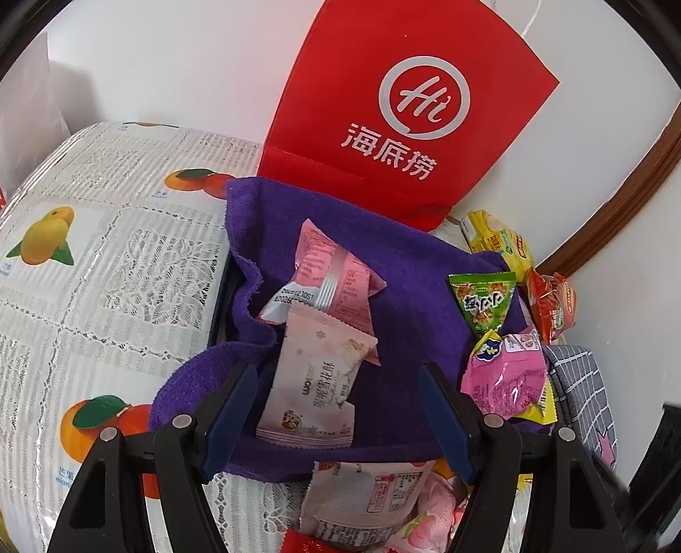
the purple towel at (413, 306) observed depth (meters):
0.252
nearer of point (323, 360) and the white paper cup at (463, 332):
No white paper cup visible.
